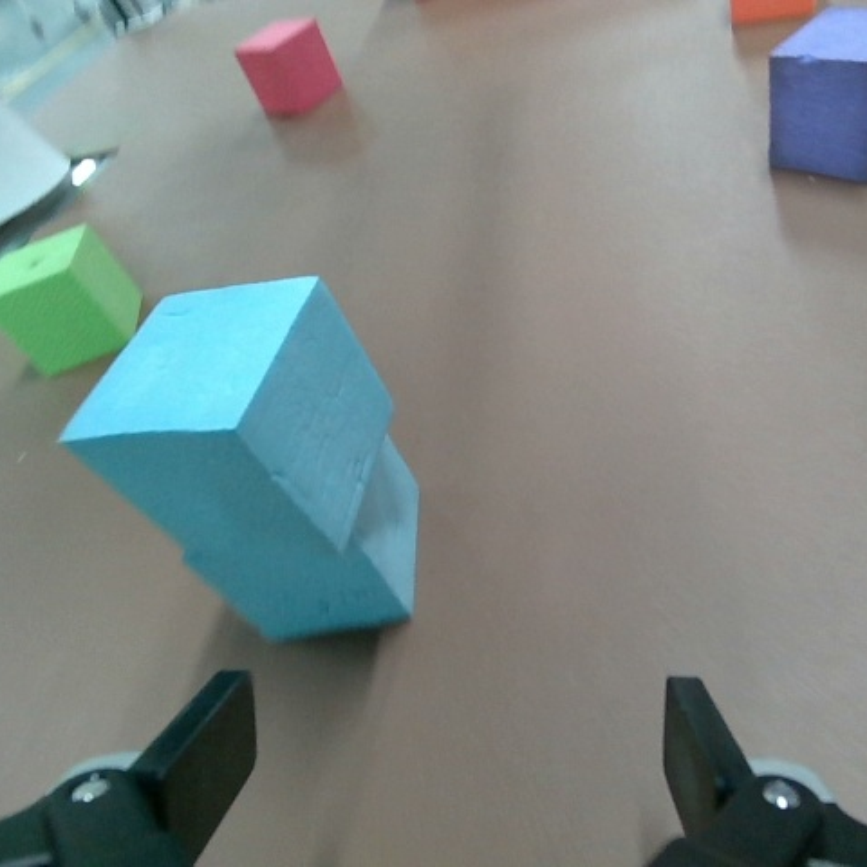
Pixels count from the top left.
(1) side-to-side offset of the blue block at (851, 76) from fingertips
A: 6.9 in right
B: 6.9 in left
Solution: A
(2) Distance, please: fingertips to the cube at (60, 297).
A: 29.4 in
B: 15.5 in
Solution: B
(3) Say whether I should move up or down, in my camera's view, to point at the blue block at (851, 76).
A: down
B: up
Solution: B
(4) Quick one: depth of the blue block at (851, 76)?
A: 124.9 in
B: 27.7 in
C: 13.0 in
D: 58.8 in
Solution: C
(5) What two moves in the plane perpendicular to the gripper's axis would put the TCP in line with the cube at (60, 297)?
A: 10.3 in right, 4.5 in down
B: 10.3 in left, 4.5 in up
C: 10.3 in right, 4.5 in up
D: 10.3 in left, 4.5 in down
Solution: B
